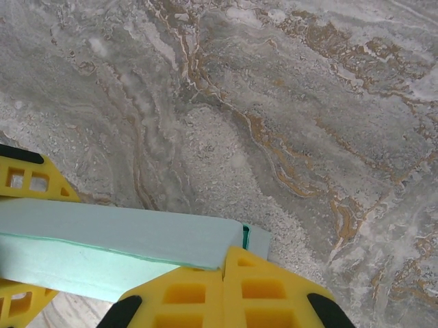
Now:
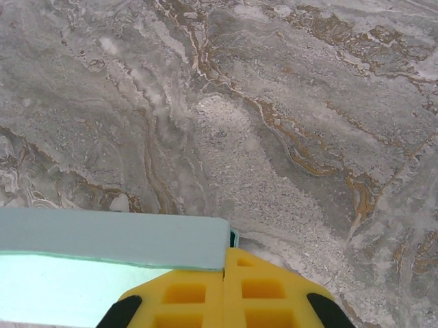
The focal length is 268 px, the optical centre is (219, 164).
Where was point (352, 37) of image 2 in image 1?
[348, 50]
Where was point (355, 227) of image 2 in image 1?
[336, 251]
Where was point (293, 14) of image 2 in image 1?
[288, 20]
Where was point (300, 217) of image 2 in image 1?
[283, 238]
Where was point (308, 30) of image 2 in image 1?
[303, 39]
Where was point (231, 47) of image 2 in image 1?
[222, 55]
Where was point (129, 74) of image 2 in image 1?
[118, 79]
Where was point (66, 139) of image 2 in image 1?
[58, 145]
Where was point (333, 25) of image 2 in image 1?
[329, 35]
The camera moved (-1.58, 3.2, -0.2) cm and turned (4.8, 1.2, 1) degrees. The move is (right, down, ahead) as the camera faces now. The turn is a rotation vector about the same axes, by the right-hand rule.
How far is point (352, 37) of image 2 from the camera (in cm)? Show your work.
In image 1: (348, 50)
Lens distortion: small
Corrected for the turn = (348, 50) rotated by (-4.8, -1.2, -1) degrees = (336, 75)
Shift in y = 75 - 37 = 38 px
Pixels from centre = 75 - 164 = -89 px
Depth = (focal length · move down - pixels from centre · move ahead) / shift = (268 · 3.2 - (-89) · (-0.2)) / 38 = (857.6 - 17.8) / 38 = 839.8 / 38 = 22.1 cm
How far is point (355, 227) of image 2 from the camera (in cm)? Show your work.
In image 1: (336, 251)
Lens distortion: small
Corrected for the turn = (336, 251) rotated by (-4.8, -1.2, -1) degrees = (335, 274)
Shift in y = 274 - 227 = 47 px
Pixels from centre = 274 - 164 = 110 px
Depth = (focal length · move down - pixels from centre · move ahead) / shift = (268 · 3.2 - 110 · (-0.2)) / 47 = (857.6 - (-22)) / 47 = 879.6 / 47 = 18.7 cm
